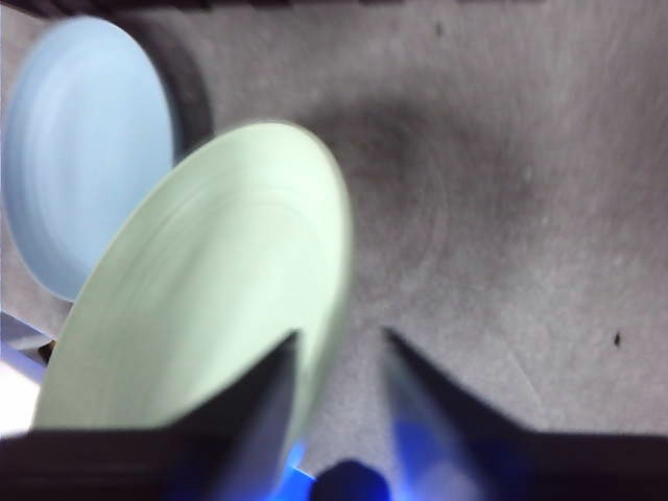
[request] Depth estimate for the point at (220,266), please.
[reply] 22.6 centimeters
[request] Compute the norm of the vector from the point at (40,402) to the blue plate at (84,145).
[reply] 22.6 centimeters
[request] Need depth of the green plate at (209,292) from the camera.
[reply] 22.6 centimeters
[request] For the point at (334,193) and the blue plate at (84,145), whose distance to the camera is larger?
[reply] the blue plate at (84,145)
